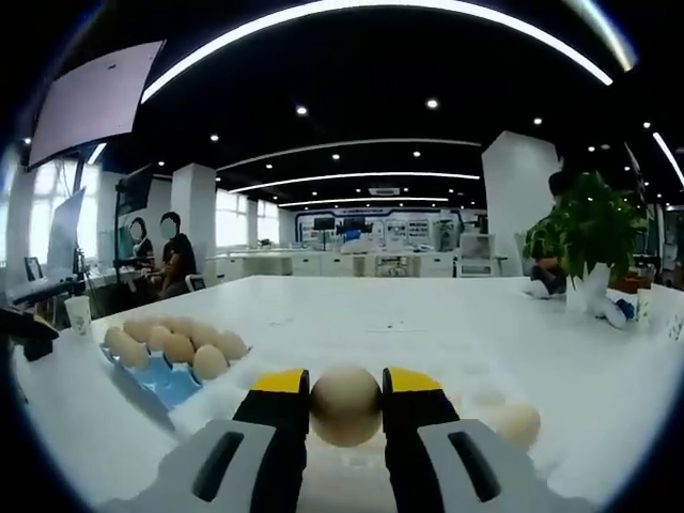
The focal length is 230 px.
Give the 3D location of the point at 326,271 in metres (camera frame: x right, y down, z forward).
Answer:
(-0.231, 0.082, 2.713)

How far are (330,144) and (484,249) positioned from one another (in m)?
3.123

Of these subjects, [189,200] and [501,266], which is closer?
[501,266]

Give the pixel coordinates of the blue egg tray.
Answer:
[160, 376]

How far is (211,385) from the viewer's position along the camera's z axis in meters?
0.161

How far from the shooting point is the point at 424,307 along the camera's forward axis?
0.522m

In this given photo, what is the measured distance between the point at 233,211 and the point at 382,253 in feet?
14.866

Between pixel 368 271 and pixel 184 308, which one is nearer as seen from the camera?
pixel 184 308

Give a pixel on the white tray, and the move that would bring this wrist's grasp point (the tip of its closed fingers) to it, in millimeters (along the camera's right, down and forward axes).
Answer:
[483,410], offset (97, 59, -3)

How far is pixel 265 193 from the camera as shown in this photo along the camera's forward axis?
5.626 m

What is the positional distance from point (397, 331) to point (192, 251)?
2.129 meters

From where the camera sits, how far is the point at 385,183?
5307 mm

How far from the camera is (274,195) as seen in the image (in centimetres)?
567.1

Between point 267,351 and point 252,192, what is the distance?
6191 mm

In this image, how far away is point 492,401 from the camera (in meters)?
0.133

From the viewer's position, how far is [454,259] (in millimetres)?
2589

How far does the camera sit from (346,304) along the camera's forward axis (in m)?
0.584

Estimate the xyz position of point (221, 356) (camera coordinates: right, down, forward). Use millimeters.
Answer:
(-130, 96, 197)

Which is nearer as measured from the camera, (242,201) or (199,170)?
(199,170)

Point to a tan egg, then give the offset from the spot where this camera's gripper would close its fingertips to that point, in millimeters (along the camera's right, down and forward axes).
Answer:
(345, 405), offset (-11, 7, -41)
